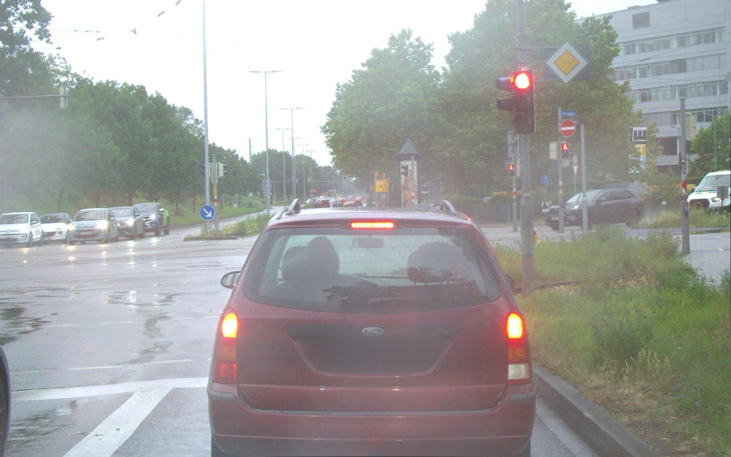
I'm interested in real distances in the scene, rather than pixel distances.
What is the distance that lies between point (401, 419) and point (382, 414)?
0.09 m

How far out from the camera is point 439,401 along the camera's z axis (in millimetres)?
6059

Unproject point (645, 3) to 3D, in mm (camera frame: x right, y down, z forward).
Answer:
(1526, -1177, 7035)

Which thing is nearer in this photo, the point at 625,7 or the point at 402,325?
the point at 402,325

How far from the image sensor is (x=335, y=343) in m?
6.09

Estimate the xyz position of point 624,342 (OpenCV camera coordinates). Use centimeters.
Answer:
(194, 87, 966)

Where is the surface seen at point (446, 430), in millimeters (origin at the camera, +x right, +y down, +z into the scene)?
(383, 944, 6004)

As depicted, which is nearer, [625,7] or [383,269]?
[383,269]

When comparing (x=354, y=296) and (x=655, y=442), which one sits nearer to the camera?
(x=354, y=296)

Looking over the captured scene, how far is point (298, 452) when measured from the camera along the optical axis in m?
6.05

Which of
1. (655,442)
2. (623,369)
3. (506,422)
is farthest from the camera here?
(623,369)

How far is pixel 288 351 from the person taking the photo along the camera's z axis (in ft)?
20.1

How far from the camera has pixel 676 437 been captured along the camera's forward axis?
24.9ft

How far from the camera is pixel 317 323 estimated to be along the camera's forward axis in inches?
240

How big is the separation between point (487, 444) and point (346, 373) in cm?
73

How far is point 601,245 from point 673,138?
607 inches

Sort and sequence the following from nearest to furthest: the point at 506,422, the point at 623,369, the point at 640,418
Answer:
1. the point at 506,422
2. the point at 640,418
3. the point at 623,369

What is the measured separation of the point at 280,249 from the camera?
6160 millimetres

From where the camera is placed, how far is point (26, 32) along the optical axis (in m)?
65.5

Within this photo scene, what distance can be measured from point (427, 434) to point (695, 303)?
7879mm

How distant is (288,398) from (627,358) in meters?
4.37

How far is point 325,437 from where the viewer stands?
604 centimetres

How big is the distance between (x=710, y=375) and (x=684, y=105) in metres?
2.76
